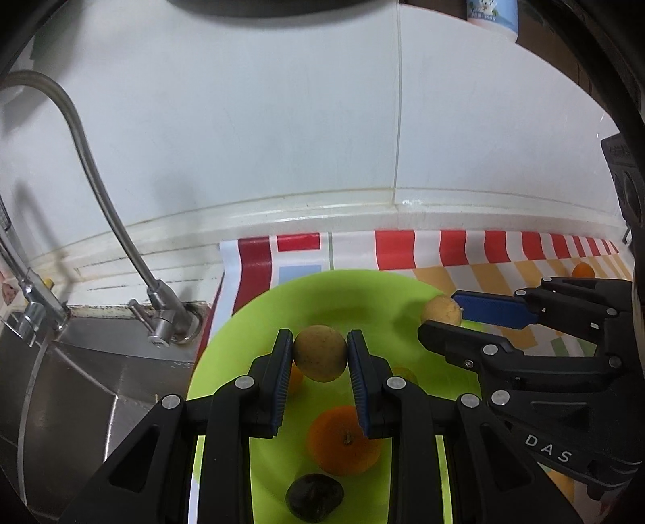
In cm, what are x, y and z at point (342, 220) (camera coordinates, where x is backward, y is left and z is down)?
(-23.3, -2.2, -5.1)

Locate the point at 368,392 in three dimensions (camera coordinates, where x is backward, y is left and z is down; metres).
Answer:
(-0.074, -0.016, 0.039)

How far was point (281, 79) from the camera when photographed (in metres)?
0.150

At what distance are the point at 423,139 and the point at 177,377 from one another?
31.1 cm

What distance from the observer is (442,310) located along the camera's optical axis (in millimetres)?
128

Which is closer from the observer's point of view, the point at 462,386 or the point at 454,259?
the point at 462,386

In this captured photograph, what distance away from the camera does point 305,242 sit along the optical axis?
23.8 centimetres

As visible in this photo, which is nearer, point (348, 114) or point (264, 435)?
point (264, 435)

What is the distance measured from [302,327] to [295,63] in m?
0.209

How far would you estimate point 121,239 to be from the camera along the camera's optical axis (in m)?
0.134

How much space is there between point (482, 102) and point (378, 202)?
15.5 cm

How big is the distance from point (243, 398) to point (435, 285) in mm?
200

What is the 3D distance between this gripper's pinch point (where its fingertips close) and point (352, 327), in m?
0.060

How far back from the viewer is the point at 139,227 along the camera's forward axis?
0.766ft

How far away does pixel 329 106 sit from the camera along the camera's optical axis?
0.556ft

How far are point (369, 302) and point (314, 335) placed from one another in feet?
0.297

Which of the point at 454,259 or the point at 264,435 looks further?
the point at 454,259

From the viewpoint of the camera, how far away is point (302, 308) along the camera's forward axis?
7.49 inches

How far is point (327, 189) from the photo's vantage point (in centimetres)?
22.6

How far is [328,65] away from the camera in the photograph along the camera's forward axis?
14.3 cm

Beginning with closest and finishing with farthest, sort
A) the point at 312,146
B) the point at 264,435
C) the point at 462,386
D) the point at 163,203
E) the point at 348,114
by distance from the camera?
the point at 264,435 < the point at 462,386 < the point at 348,114 < the point at 312,146 < the point at 163,203

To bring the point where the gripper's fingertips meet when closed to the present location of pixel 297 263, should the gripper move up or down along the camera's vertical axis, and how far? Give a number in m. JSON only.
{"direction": "up", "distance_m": 0.046}

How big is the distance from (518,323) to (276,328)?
0.162 meters

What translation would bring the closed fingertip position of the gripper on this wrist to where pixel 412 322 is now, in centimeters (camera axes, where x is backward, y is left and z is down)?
(-4.6, -7.1, 0.2)

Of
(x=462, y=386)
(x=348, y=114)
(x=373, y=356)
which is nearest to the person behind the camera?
(x=373, y=356)

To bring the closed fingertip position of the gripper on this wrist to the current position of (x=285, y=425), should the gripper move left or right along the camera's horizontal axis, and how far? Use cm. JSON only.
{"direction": "left", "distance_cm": 2.1}

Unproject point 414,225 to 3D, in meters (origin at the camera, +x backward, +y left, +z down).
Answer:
(-0.238, -0.097, -0.050)
